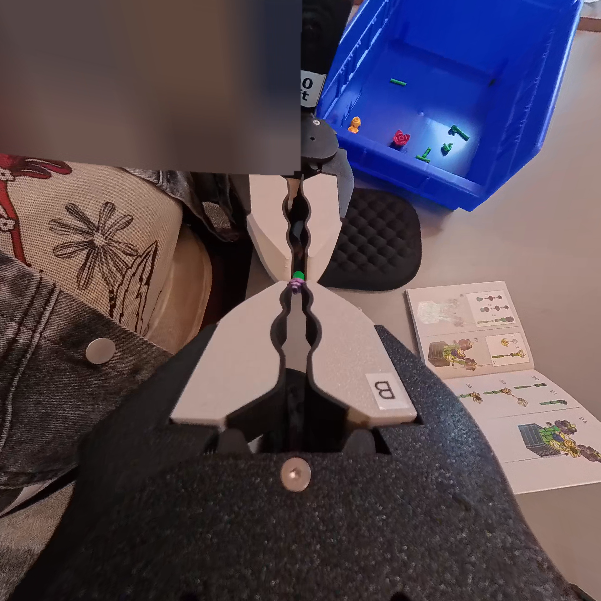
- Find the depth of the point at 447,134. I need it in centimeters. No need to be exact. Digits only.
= 35
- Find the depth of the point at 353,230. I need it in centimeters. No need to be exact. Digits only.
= 29
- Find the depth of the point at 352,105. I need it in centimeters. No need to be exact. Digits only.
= 35
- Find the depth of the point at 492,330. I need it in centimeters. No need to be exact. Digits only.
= 28
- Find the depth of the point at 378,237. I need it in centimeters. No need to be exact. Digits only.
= 29
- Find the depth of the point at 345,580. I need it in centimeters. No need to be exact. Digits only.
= 4
